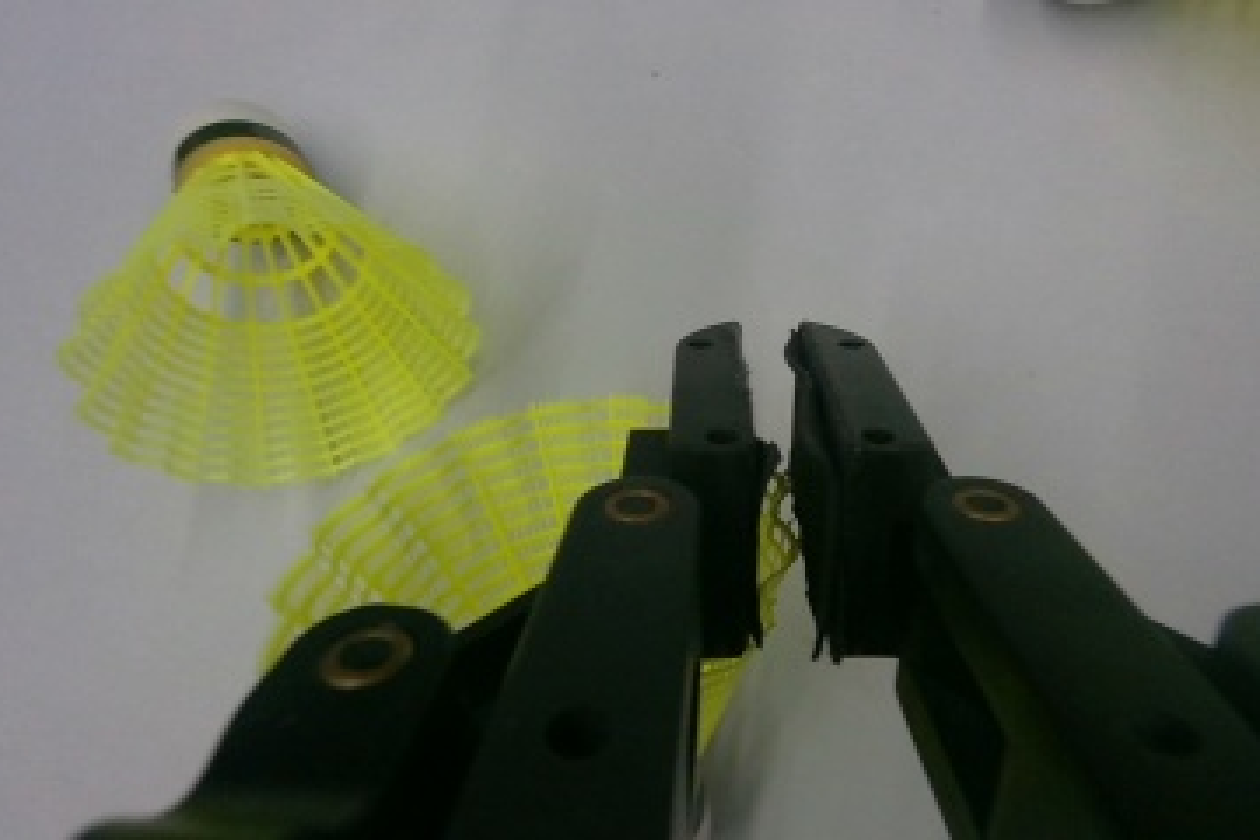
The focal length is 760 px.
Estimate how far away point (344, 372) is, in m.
0.17
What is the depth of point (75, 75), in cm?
19.8
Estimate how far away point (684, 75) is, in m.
0.17
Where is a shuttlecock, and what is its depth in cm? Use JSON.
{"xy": [267, 351], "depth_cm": 16.3}
